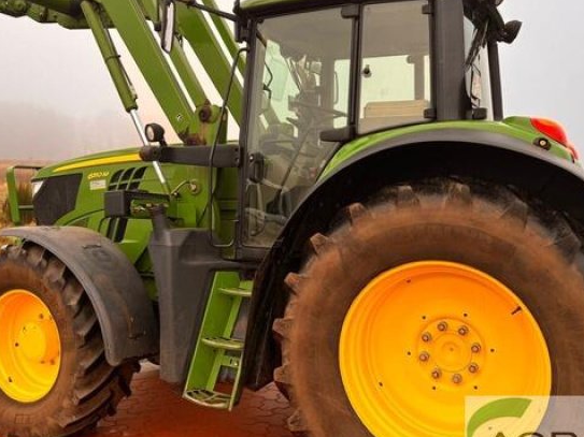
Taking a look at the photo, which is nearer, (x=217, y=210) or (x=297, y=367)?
(x=297, y=367)

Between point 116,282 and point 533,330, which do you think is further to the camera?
point 116,282

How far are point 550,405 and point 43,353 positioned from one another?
9.36 ft

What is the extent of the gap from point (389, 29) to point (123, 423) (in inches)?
115

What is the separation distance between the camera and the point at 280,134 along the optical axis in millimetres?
3497

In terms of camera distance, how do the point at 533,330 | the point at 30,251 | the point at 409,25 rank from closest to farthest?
the point at 533,330 → the point at 409,25 → the point at 30,251

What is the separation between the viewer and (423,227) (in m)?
2.57

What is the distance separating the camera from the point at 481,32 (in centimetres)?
333

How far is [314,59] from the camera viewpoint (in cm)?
342

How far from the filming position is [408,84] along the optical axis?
3.11 meters

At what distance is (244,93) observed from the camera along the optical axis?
11.5 feet

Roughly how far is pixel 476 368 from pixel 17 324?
284 cm

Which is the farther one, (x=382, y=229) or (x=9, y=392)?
(x=9, y=392)

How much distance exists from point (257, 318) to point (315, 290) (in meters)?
0.45

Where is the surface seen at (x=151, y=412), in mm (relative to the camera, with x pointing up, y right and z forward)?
(-1325, -959, 4212)

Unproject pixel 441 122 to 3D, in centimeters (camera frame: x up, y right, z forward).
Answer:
(44, 68, 284)

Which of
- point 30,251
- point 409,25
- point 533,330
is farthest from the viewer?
point 30,251

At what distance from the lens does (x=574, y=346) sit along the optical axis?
2.39 m

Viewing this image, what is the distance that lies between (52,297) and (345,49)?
2.18 meters

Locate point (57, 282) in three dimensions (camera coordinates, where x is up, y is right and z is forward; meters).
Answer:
(-0.37, -1.36, 3.57)

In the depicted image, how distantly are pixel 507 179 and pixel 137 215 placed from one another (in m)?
2.21

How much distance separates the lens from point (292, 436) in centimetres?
382

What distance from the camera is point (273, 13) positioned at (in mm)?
3408
